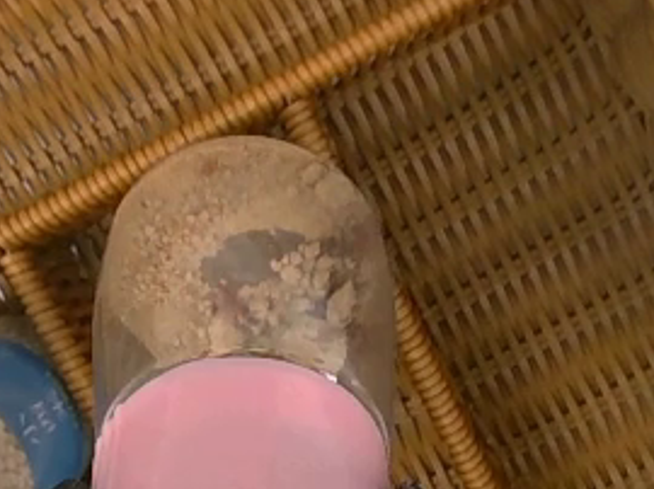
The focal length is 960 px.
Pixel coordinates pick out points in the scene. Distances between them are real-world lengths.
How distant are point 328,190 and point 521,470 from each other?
0.523 feet

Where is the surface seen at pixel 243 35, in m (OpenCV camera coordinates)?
(-0.025, -0.061, 0.292)

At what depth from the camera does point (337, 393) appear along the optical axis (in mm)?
138

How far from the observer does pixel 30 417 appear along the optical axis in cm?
22.5

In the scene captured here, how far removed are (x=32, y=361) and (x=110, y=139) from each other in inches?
3.08

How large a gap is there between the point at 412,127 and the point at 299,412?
0.582 feet

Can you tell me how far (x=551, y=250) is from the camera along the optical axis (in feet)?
0.982

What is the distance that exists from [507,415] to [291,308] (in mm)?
173

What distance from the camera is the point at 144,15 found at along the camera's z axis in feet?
0.954

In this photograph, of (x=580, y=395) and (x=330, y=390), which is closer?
(x=330, y=390)

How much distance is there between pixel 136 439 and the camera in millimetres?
129

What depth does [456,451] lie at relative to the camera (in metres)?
0.249

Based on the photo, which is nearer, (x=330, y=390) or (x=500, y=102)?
(x=330, y=390)

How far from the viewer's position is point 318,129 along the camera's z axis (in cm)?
24.3

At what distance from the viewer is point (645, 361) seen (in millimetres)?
302

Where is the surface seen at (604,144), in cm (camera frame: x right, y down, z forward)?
(8.3, -2.9, 29.6)

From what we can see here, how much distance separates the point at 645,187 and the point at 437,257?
2.55 inches

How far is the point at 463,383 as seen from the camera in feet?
0.987

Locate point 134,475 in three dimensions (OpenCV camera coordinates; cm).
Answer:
(-2.6, 3.1, 12.3)

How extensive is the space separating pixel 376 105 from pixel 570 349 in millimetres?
96
